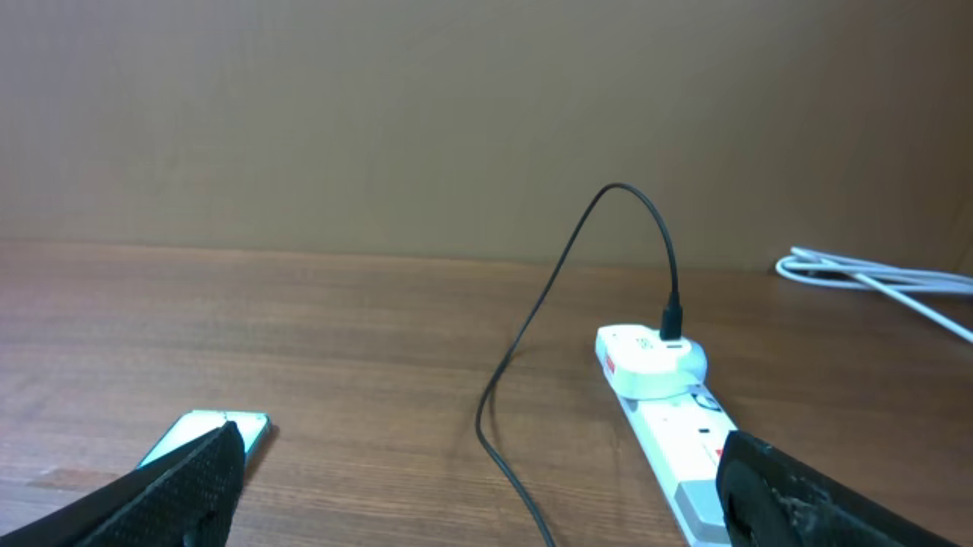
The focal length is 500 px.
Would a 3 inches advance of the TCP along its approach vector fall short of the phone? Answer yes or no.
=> yes
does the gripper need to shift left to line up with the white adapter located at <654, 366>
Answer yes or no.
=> no
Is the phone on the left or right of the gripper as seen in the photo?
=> left
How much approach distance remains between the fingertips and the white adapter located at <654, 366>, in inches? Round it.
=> 9 inches
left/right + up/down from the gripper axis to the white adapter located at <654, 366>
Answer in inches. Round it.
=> 5 inches right, then 5 inches down
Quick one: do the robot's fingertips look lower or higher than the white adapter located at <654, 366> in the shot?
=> lower
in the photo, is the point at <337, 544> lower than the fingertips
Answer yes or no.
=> yes
